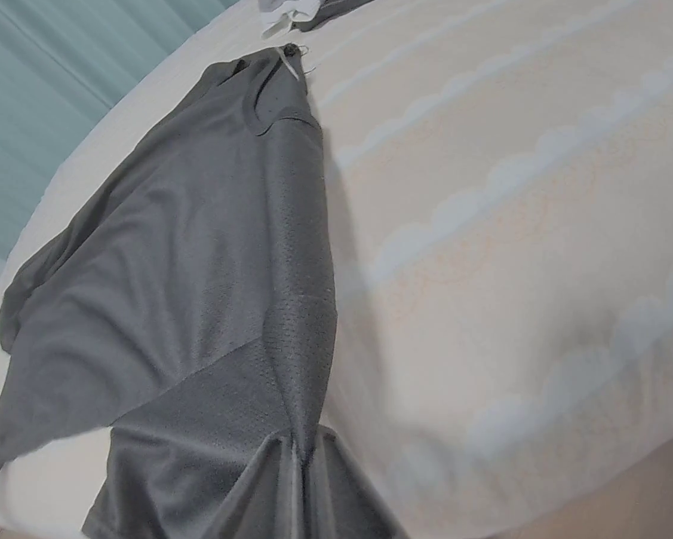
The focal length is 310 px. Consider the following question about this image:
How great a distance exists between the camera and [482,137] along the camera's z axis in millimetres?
142

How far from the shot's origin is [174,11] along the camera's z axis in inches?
41.58

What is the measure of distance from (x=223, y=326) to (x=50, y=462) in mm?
222

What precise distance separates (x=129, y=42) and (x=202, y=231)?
165.4 cm

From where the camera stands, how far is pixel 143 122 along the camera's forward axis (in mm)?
491

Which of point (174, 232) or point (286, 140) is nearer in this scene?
point (286, 140)

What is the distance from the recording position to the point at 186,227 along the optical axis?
0.20 m

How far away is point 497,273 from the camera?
0.11m

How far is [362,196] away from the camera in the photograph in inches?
6.15

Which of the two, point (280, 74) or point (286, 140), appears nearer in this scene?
point (286, 140)

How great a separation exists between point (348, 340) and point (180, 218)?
15.9 cm

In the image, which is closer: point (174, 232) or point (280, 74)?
point (174, 232)

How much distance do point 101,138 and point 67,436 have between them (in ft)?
3.02

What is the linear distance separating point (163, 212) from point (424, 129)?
7.78 inches

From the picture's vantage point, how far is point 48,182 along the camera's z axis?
4.606 ft

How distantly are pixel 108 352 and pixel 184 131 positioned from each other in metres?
0.22

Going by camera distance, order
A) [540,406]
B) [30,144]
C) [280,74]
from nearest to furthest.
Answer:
[540,406]
[280,74]
[30,144]

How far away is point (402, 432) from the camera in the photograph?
0.10 meters

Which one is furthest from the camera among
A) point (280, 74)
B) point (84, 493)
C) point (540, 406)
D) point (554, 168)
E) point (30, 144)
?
point (30, 144)

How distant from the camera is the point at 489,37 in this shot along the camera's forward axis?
0.18 m

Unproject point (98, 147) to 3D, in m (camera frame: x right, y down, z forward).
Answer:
(-0.641, -0.340, 0.664)

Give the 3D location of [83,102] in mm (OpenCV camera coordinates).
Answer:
(-1311, -902, 1182)

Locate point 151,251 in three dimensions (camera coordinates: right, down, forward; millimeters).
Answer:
(-137, -13, 206)
